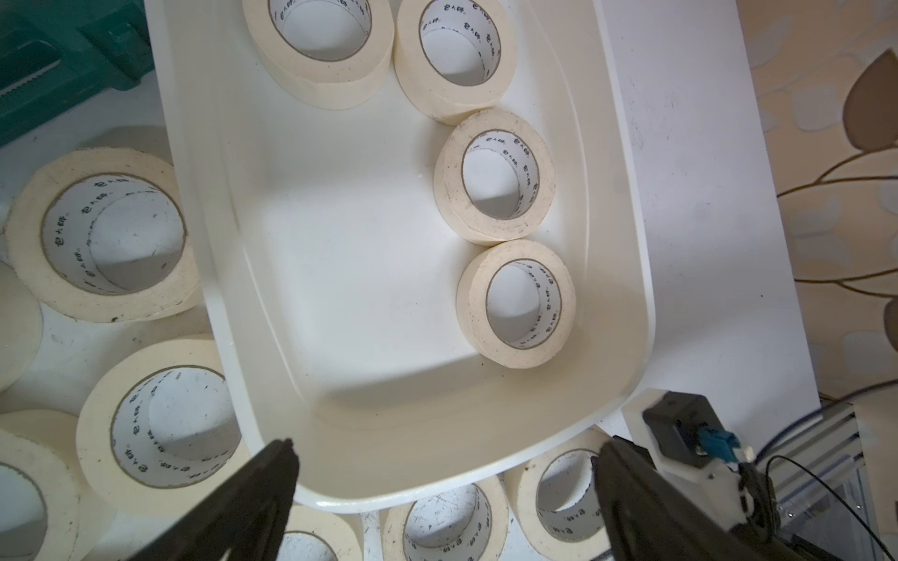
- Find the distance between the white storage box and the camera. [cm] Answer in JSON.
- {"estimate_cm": 28.4}
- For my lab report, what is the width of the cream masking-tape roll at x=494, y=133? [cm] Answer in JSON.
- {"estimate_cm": 12.2}
